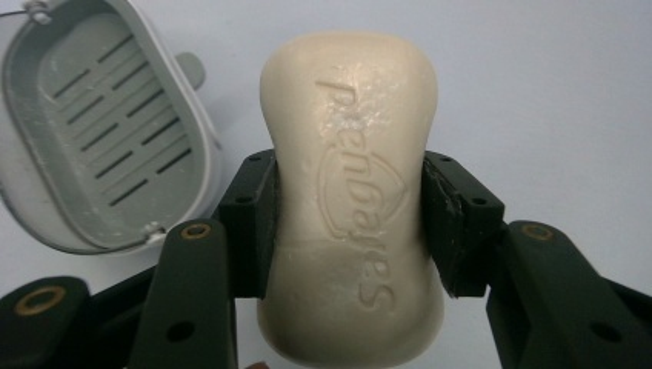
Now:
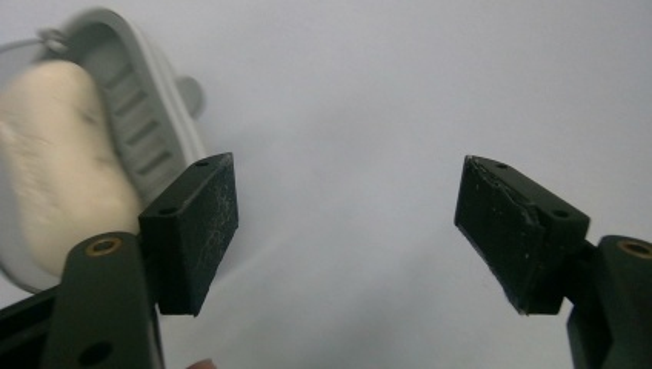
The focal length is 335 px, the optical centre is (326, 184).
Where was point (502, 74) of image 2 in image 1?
[494, 29]
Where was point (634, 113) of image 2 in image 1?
[634, 66]
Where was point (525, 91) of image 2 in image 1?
[518, 47]
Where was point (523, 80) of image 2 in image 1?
[517, 35]
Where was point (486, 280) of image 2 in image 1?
hidden
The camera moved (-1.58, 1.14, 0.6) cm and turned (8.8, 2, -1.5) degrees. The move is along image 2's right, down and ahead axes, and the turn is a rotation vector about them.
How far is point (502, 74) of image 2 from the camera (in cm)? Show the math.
Same point in image 1: (494, 29)
Lens distortion: small
Corrected for the turn = (494, 29) rotated by (-8.8, -2, 1.5) degrees = (474, 94)
Disparity in x = 474 - 502 = -28 px
Pixels from centre = 474 - 326 = 148 px
Depth = (focal length * move right - pixels from centre * move ahead) / disparity = (335 * (-1.58) - 148 * 0.6) / (-28) = (-529.3 - 88.8) / (-28) = -618.1 / (-28) = 22.1 cm
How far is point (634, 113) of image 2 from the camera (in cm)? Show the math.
Same point in image 1: (634, 66)
Lens distortion: small
Corrected for the turn = (634, 66) rotated by (-8.8, -2, 1.5) degrees = (604, 131)
Disparity in x = 604 - 634 = -30 px
Pixels from centre = 604 - 326 = 278 px
Depth = (focal length * move right - pixels from centre * move ahead) / disparity = (335 * (-1.58) - 278 * 0.6) / (-30) = (-529.3 - 166.8) / (-30) = -696.1 / (-30) = 23.2 cm
